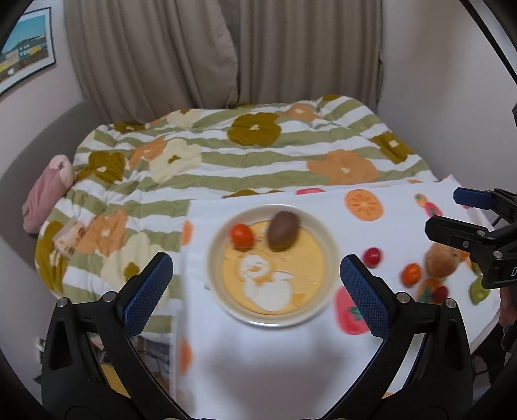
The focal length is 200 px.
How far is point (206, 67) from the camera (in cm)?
91.6
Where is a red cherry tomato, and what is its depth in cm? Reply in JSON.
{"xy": [241, 235], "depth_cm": 29.3}
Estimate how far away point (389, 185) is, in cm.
40.4
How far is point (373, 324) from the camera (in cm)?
6.2
